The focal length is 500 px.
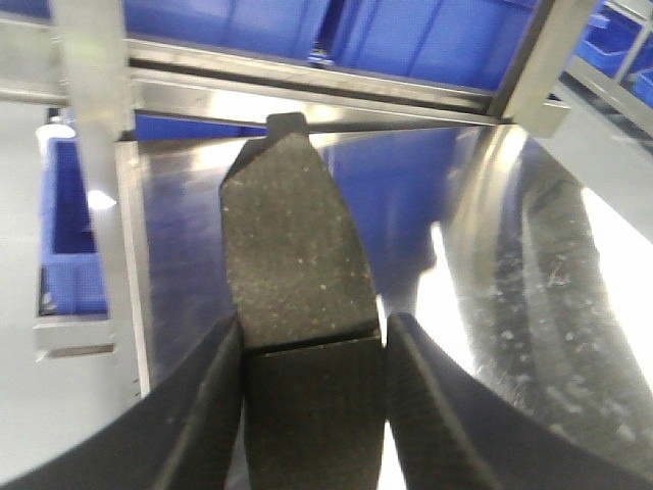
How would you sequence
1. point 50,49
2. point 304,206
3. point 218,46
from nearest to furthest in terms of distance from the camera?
1. point 304,206
2. point 50,49
3. point 218,46

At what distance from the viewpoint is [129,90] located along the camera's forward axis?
0.581 metres

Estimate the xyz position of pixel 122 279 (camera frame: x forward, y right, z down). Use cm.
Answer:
(77.5, -29.3, 8.7)

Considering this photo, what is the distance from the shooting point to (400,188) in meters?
0.638

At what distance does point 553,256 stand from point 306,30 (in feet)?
1.444

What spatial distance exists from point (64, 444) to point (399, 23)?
1.096m

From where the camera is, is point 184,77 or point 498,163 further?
point 498,163

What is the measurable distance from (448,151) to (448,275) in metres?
0.258

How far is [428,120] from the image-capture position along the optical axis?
78.1cm

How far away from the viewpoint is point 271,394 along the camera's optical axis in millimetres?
114

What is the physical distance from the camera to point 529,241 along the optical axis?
59.6cm

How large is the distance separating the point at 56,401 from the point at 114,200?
2.537ft

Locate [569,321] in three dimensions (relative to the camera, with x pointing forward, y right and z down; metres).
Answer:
(0.509, 0.257, 0.099)

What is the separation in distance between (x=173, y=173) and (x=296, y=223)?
0.487m

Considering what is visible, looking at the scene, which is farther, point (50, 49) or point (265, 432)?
point (50, 49)

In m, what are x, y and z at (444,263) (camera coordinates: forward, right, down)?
(0.542, 0.140, 0.045)

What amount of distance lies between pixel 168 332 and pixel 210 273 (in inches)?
2.87

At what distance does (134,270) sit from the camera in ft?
1.531

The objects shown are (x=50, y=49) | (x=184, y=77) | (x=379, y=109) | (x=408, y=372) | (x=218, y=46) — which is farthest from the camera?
(x=379, y=109)

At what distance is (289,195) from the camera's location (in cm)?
12.4

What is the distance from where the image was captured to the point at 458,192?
65.2cm

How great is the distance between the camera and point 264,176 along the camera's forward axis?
125 millimetres
